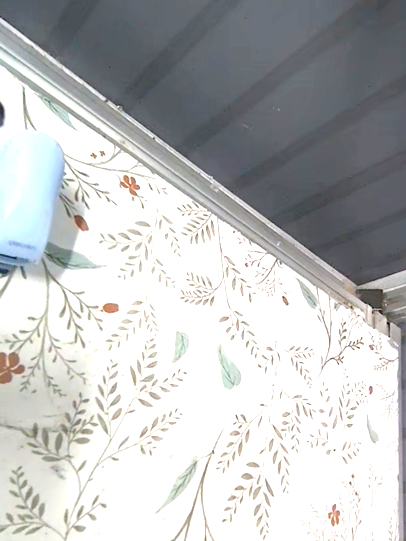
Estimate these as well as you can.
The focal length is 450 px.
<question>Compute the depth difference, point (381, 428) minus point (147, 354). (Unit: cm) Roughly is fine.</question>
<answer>12</answer>
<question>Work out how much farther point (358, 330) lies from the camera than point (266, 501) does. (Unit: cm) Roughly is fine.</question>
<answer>14</answer>
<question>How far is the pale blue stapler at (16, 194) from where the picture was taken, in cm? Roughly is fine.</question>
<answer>21</answer>
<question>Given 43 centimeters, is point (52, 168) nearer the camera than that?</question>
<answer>yep</answer>
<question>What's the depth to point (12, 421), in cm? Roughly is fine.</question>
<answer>20</answer>
